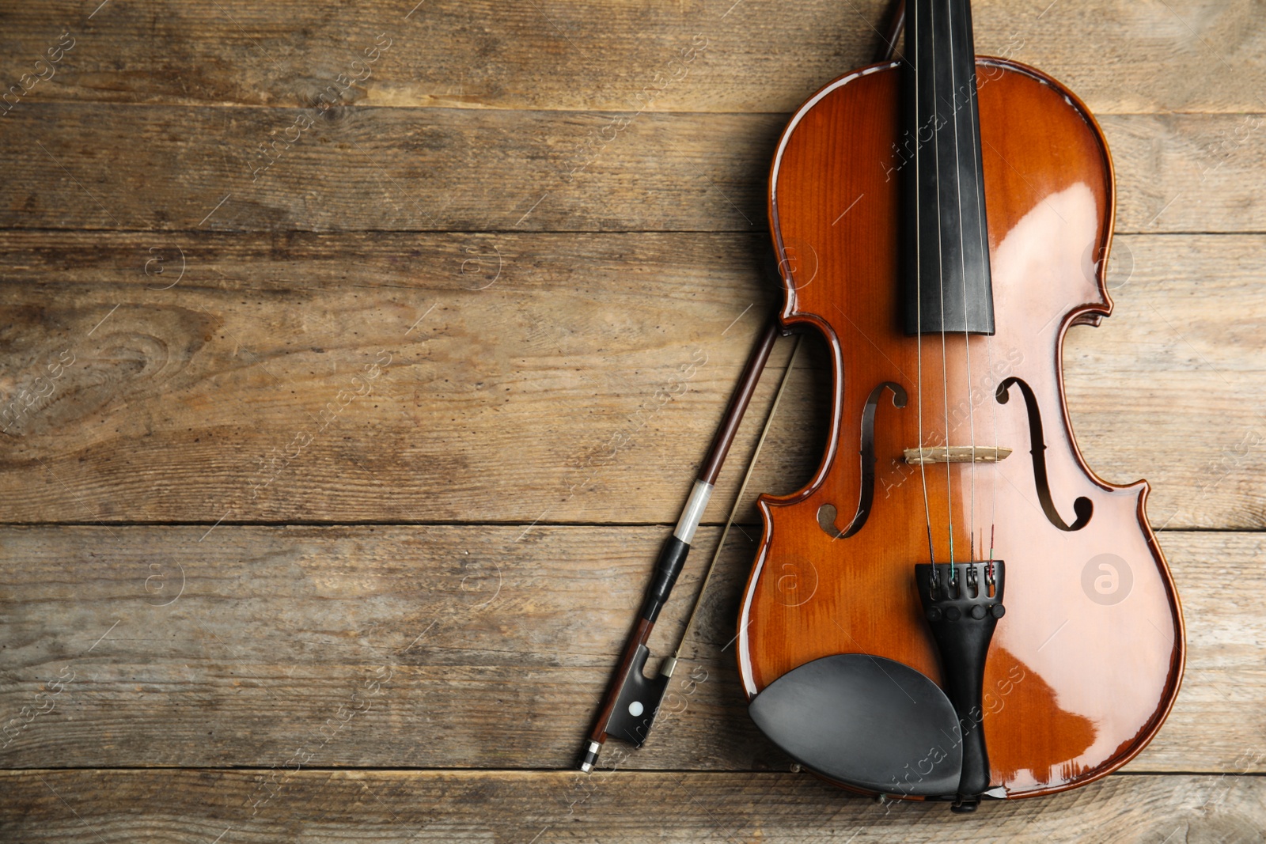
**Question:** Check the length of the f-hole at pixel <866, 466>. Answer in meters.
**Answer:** Approximately 0.080 metres.

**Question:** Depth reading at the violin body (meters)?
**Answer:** Approximately 0.434 metres.

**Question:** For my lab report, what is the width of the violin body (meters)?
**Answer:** Approximately 0.182 metres.

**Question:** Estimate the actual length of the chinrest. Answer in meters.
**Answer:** Approximately 0.100 metres.

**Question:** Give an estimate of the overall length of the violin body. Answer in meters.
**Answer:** Approximately 0.356 metres.

